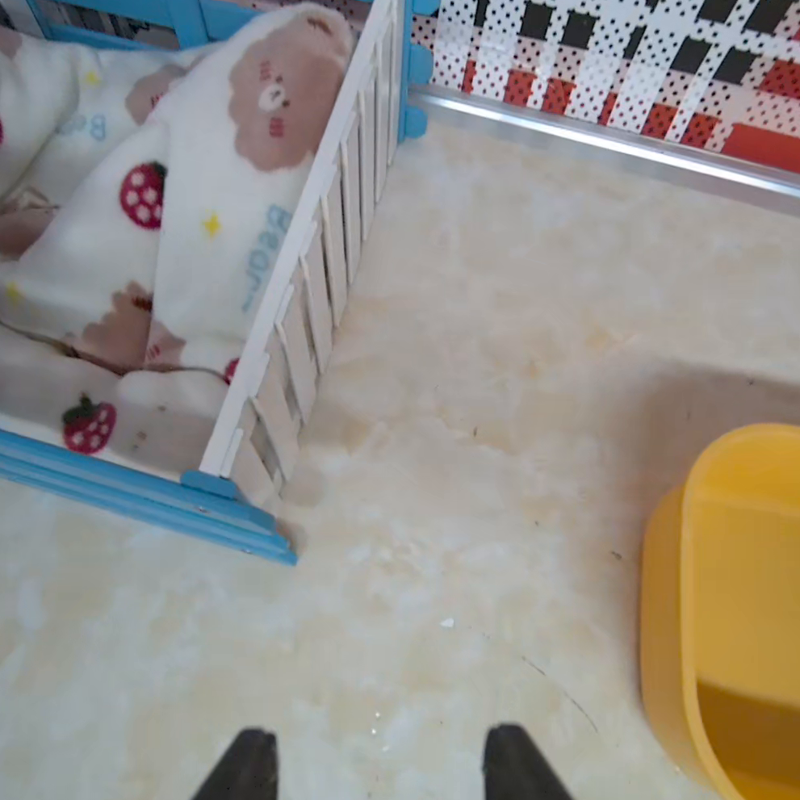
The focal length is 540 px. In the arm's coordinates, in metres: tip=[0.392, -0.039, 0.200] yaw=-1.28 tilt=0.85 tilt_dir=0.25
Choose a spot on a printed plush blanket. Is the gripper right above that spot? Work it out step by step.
Printed plush blanket: at (40, 200)
Going straight down, the gripper lands at: (358, 711)
Gap right in the picture ≈ -0.199 m
Gap up in the picture ≈ 0.270 m
Picture right, in the arm's axes = (cos(yaw), sin(yaw)) = (cos(-1.28), sin(-1.28)) = (0.287, -0.958)
Picture up, in the arm's axes = (-sin(yaw), cos(yaw)) = (0.958, 0.287)
Move = gap right × picture right + gap up × picture up = -0.199 × (0.287, -0.958) + 0.270 × (0.958, 0.287) = (0.202, 0.268) m
Goal = tip + move = (0.392, -0.039) + (0.202, 0.268) = (0.594, 0.229) m
Length of the move = √(0.202² + 0.268²) = 0.336 m
Lined up (within 0.02 m)? 0.336 ≥ 0.02, so no
